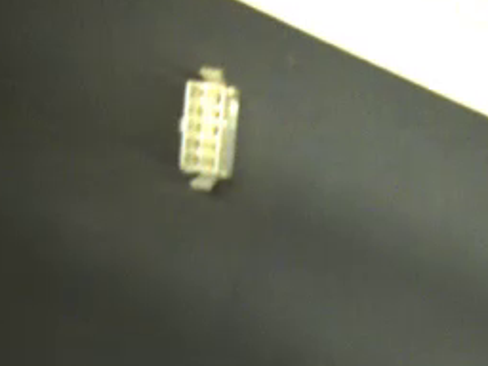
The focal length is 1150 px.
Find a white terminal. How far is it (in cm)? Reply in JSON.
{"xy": [212, 103], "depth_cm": 27.0}
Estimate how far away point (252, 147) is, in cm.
27.4
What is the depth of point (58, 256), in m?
0.28
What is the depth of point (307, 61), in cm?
27.2
